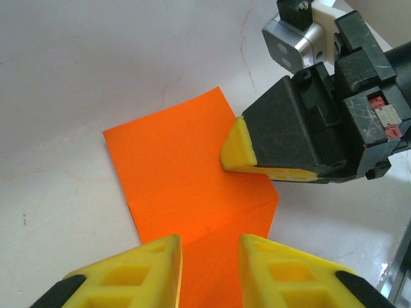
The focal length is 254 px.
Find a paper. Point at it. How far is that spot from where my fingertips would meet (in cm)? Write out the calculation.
Where the fingertips would meet: pixel (209, 247), depth ≈ 9.4 cm
Paper: pixel (179, 167), depth ≈ 18.8 cm
Ahead = object depth − fingertip depth = 18.8 − 9.4 = 9.4 cm
Right of the fingertips ≈ -2.1 cm
Down from the fingertips ≈ -2.5 cm
Straight-line distance = √(ahead² + right² + down²) = √(9.4² + (-2.1)² + (-2.5)²) = 10.0 cm
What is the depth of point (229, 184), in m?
0.178
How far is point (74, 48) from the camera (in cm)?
22.3
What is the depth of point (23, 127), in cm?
18.2
